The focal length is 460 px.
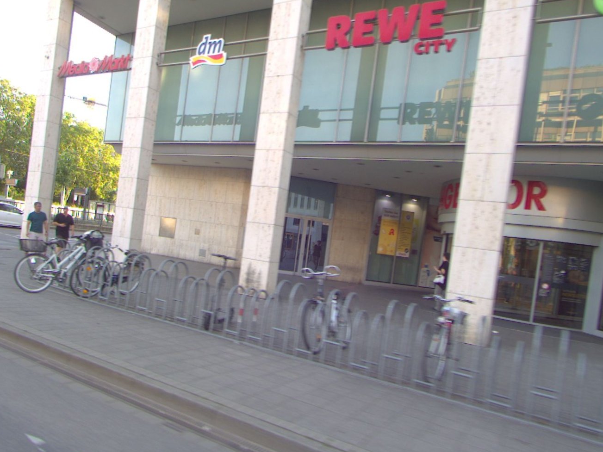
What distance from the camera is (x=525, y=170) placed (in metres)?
13.2

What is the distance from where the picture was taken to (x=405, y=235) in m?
21.2

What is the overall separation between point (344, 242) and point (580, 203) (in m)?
9.26

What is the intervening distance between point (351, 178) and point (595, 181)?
801 centimetres

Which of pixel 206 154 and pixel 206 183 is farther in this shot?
pixel 206 183

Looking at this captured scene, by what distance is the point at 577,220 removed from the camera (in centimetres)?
1345

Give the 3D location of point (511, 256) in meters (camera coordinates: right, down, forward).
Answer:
(12.45, 1.83, 28.35)

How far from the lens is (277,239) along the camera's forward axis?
11.7 metres

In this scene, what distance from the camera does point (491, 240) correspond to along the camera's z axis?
921 centimetres

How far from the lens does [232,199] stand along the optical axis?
19700mm

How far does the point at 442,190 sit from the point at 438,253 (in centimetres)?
404

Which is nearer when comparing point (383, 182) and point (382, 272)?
point (383, 182)

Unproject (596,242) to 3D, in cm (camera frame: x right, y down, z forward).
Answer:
(828, 46, 1360)

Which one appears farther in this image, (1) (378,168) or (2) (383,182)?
(2) (383,182)

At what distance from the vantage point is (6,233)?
23571mm

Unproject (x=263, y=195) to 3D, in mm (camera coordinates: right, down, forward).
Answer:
(-979, -756, 11668)

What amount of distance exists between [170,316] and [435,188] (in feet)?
43.2

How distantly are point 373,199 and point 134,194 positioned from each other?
35.7 feet

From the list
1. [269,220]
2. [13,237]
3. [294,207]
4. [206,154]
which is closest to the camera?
[269,220]

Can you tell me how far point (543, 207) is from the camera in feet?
44.8

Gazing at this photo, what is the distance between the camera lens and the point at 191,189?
20.6 metres

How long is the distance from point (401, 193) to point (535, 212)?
7734 millimetres

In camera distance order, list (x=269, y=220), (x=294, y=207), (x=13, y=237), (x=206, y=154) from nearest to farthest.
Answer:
(x=269, y=220), (x=206, y=154), (x=294, y=207), (x=13, y=237)
